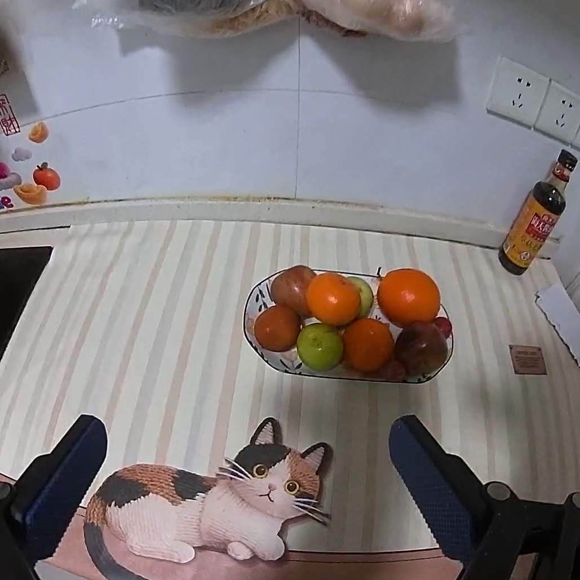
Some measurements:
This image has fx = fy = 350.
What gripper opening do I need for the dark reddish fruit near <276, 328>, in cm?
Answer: 5.0
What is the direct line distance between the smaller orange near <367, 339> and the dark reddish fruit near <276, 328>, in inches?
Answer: 4.1
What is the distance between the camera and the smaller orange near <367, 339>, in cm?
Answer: 37.2
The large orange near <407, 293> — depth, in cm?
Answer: 38.2
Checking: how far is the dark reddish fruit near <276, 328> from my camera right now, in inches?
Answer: 15.1
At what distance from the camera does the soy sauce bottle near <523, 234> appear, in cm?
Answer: 41.7
